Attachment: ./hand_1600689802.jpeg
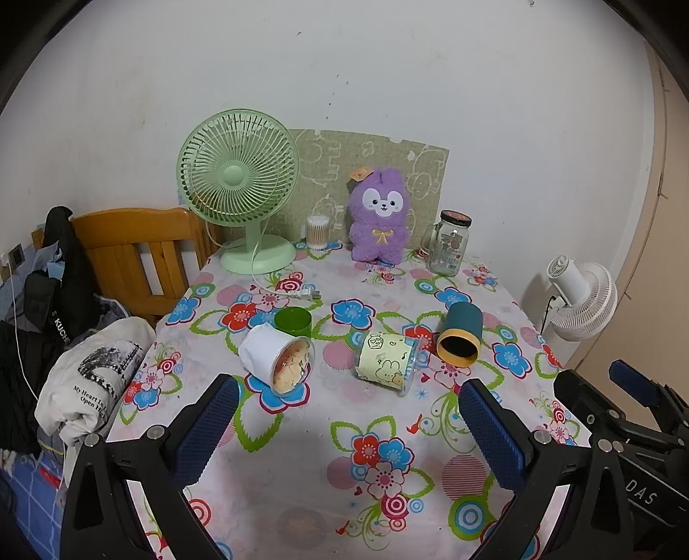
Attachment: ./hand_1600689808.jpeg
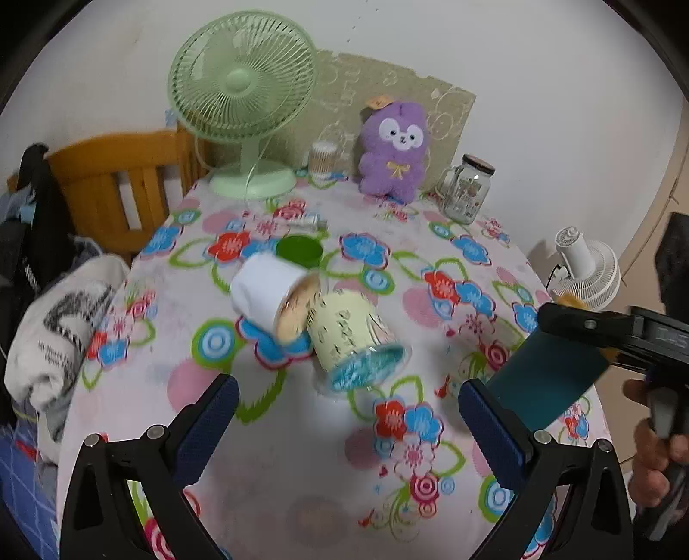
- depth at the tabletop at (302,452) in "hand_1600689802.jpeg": 25 cm
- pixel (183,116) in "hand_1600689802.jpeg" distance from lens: 44 cm
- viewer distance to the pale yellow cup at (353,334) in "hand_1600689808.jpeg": 19 cm
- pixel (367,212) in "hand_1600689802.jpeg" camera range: 55 cm
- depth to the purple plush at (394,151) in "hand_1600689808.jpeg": 44 cm
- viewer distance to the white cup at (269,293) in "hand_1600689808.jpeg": 21 cm
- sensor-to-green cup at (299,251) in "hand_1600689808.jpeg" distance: 28 cm
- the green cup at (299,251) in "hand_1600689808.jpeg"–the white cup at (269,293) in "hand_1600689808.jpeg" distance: 9 cm
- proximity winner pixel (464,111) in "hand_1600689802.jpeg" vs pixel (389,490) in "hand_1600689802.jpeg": Pixel (389,490) in "hand_1600689802.jpeg"
